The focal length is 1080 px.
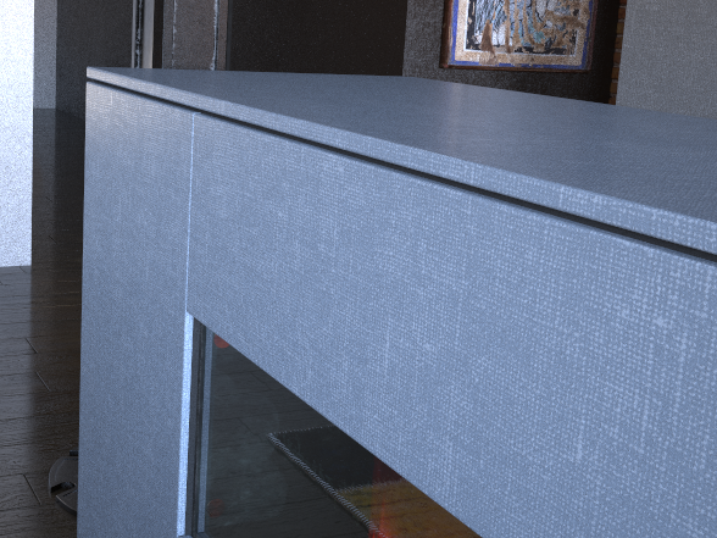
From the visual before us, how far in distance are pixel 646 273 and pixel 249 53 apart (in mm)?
5289

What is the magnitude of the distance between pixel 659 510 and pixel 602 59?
449cm

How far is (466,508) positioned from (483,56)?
3.89m

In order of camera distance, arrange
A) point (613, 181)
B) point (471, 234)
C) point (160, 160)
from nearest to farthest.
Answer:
point (613, 181)
point (471, 234)
point (160, 160)

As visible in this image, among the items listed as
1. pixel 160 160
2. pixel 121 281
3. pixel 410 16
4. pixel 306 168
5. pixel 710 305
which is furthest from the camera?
pixel 410 16

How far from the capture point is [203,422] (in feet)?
4.43

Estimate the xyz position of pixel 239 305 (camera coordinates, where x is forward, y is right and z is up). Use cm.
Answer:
(118, -13, -4)

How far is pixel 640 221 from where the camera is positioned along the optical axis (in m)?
0.65

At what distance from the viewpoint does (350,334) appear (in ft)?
3.16

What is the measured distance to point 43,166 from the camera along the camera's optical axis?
20.2ft

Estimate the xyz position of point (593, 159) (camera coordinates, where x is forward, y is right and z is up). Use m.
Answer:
(0.86, 0.18, 0.09)

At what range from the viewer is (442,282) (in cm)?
83

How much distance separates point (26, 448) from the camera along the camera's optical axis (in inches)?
90.2

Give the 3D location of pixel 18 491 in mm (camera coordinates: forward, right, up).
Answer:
(2094, -662, -432)

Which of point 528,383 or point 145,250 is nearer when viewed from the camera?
point 528,383

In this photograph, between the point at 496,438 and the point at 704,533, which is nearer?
the point at 704,533

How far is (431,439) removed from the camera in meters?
0.86

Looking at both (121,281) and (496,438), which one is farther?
(121,281)

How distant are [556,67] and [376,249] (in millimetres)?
4000

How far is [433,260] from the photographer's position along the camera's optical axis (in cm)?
84

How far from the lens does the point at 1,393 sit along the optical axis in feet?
8.50

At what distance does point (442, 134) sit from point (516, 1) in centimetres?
376

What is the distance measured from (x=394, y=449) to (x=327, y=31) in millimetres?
4251
